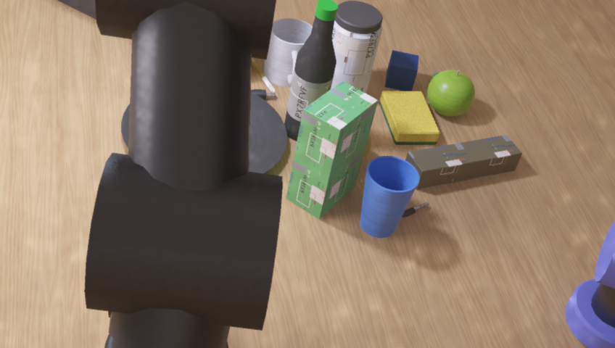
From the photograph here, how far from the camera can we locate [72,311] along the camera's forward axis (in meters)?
1.074

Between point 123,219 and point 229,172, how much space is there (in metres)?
0.076

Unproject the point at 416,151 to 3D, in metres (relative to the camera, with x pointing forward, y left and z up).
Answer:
(1.348, -0.166, 0.035)

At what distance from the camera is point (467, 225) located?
1.299m

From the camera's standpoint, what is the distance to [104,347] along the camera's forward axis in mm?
1006

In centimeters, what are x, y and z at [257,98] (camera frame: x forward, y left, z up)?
(141.8, 8.1, 12.1)

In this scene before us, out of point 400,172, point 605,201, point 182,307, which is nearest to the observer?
point 182,307

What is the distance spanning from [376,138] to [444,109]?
0.132 meters

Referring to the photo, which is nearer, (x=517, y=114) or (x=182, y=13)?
(x=182, y=13)

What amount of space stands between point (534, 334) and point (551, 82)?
0.612 m

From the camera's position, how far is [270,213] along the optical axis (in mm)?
570

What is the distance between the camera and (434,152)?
1352mm

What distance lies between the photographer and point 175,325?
1.902 feet

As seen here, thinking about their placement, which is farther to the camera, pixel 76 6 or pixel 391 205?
pixel 76 6

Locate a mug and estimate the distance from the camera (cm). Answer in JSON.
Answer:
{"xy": [284, 51], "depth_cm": 143.5}

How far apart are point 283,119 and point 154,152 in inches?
33.18

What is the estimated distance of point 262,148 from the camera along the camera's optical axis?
1.339 meters

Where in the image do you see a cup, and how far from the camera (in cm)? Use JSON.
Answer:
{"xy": [386, 201], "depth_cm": 119.4}

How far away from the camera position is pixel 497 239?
4.224ft
